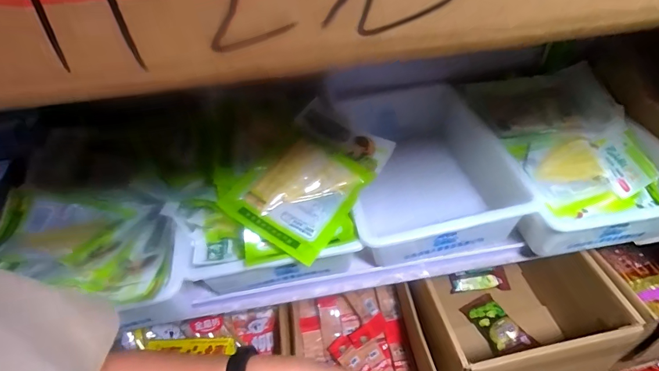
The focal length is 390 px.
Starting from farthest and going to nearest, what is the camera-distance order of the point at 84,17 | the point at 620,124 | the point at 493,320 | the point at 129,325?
the point at 493,320
the point at 620,124
the point at 129,325
the point at 84,17

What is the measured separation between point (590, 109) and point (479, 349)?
1.869ft

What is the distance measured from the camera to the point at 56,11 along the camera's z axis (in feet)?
0.382

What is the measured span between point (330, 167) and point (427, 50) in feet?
1.566

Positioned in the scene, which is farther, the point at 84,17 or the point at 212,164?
the point at 212,164

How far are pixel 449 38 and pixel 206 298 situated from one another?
58.4 centimetres

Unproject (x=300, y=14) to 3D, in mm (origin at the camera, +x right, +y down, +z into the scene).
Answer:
(-9, -54, 124)

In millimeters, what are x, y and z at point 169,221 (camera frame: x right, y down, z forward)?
(-232, 52, 568)

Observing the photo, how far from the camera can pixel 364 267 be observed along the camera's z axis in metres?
0.636

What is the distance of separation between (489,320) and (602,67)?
593 millimetres

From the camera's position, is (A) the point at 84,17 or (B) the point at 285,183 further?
(B) the point at 285,183

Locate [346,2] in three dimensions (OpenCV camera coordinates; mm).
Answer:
(5, -57, 123)

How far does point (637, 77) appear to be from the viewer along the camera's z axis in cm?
67.5

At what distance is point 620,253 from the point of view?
0.865 metres

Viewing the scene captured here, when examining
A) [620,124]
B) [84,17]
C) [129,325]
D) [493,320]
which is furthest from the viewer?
[493,320]

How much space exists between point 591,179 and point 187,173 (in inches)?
26.89

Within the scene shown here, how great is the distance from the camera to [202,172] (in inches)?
24.16

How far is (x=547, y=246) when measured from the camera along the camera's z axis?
0.613m

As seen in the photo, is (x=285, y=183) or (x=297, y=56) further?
(x=285, y=183)

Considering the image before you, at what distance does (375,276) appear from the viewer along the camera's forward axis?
25.73 inches

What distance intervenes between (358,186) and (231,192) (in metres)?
0.193

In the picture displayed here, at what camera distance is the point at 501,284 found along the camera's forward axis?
104.0 cm

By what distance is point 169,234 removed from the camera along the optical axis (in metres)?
0.565
